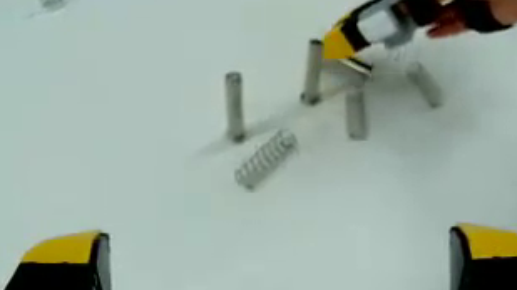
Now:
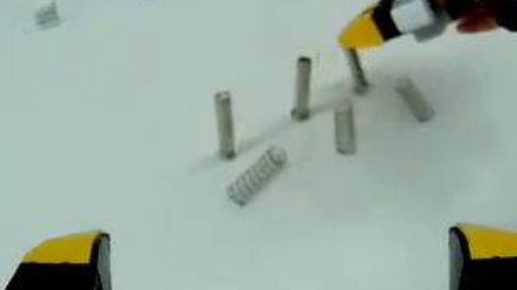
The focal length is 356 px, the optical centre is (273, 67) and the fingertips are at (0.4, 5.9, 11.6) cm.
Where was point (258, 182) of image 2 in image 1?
[267, 166]
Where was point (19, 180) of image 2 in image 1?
[20, 167]
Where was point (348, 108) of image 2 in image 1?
[359, 92]
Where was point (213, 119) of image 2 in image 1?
[222, 100]
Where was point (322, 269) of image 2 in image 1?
[331, 257]
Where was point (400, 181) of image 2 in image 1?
[410, 168]
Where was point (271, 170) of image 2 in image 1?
[281, 153]
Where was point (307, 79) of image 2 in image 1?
[317, 62]
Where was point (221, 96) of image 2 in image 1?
[231, 76]
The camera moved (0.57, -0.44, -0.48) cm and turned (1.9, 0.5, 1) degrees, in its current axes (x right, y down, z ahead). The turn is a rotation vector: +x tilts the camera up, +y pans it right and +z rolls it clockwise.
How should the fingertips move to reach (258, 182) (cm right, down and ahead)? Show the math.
Same point in image 1: (267, 166)
Lens distortion: small
Without the rotation = (267, 166) rotated by (-1.9, -0.5, -1) degrees = (266, 179)
Parallax in x = 266 - 258 = 8 px, too small to triangulate
Depth by eye: about 25.3 cm
Right of the camera: about -1.1 cm
Down from the camera: about 8.5 cm
From the fingertips = (right, down, depth) - fingertips = (-1.1, 8.5, 25.3) - (0.4, 5.9, 11.6) = (-1.5, 2.6, 13.7) cm
Would the fingertips close on that exact spot? no
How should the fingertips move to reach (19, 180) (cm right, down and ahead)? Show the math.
Same point in image 1: (20, 167)
Lens distortion: too large to triangulate
Depth by eye: about 23.2 cm
Right of the camera: about -21.4 cm
Down from the camera: about 9.5 cm
From the fingertips = (right, down, depth) - fingertips = (-21.4, 9.5, 23.2) - (0.4, 5.9, 11.6) = (-21.8, 3.6, 11.6) cm
Would the fingertips close on that exact spot? no
